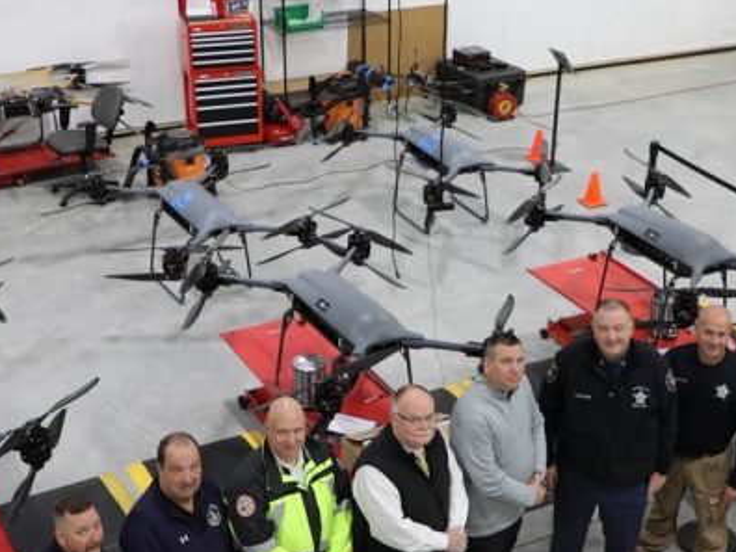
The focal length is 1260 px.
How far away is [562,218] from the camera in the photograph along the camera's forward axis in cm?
897

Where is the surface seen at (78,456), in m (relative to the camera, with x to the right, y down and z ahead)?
(-1.73, 1.09, 7.71)

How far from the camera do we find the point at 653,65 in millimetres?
15176

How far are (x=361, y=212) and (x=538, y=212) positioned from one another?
226 cm

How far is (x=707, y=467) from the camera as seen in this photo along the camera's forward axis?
607cm

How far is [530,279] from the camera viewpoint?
9844 millimetres

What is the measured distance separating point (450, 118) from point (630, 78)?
4.89 meters

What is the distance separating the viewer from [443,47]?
44.8 feet

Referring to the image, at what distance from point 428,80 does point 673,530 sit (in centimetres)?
745

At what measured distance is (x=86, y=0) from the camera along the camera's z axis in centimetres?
1199

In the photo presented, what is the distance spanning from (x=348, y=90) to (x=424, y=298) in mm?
3678

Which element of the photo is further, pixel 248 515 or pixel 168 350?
pixel 168 350

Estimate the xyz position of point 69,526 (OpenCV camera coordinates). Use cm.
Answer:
(-100, 85, 430)

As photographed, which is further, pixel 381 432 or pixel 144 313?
pixel 144 313

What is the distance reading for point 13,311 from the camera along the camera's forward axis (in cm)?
945

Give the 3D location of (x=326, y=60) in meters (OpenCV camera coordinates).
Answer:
(-0.42, -2.24, 13.30)

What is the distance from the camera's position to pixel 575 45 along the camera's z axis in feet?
48.4

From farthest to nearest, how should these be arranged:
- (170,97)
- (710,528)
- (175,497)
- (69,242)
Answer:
(170,97) > (69,242) > (710,528) > (175,497)

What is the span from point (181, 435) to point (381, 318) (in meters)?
2.90

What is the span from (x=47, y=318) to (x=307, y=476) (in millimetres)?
4835

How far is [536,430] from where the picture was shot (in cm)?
563

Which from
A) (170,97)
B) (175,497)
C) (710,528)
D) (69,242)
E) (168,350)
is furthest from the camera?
(170,97)

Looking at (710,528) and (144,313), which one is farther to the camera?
(144,313)
